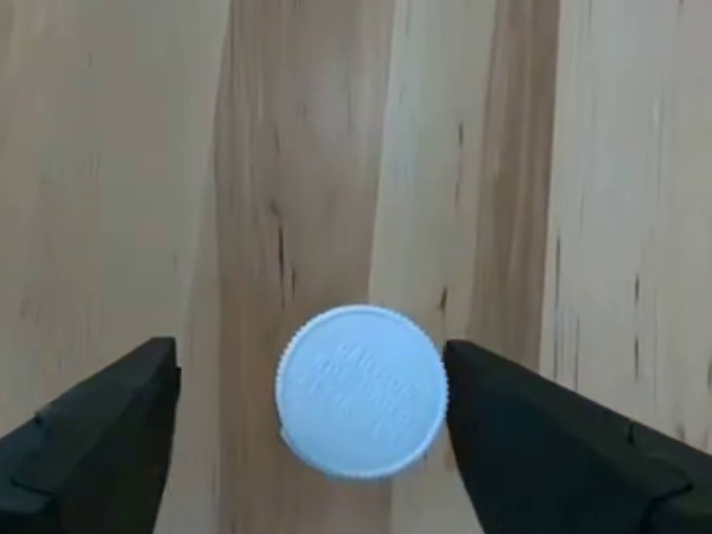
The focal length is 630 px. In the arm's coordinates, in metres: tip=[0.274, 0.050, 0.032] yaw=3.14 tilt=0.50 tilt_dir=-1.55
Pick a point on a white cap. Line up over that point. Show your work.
White cap: at (361, 373)
Where the gripper would land: (322, 371)
Offset right in the image ≈ 0.004 m
Offset up in the image ≈ 0.000 m
Image right, in the arm's axes = (cos(yaw), sin(yaw)) = (cos(3.14), sin(3.14)) = (-1.000, 0.002)
Image up, in the arm's axes = (-sin(yaw), cos(yaw)) = (-0.002, -1.000)
Move = offset right · image right + offset up · image up = 0.004 · (-1.000, 0.002) + 0.000 · (-0.002, -1.000) = (-0.004, 0.000) m
Target = tip + move = (0.274, 0.050) + (-0.004, 0.000) = (0.270, 0.050) m
Distance to move = √((-0.004)² + 0.000²) = 0.004 m
Lined up to begin with (within 0.02 m)? 0.004 < 0.02, so yes
